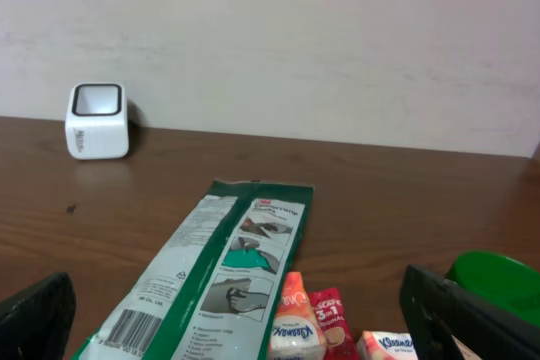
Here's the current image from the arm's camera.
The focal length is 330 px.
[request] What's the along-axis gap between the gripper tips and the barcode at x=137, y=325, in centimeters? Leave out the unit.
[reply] 10.7
